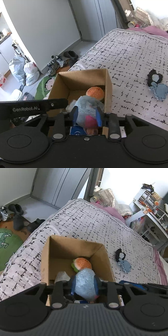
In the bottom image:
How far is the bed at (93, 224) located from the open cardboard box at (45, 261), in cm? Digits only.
38
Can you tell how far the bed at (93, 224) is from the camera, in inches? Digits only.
20
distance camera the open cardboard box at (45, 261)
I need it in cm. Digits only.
19
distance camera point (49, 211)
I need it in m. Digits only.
1.21
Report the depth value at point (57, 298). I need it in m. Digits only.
0.07
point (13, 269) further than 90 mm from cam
yes
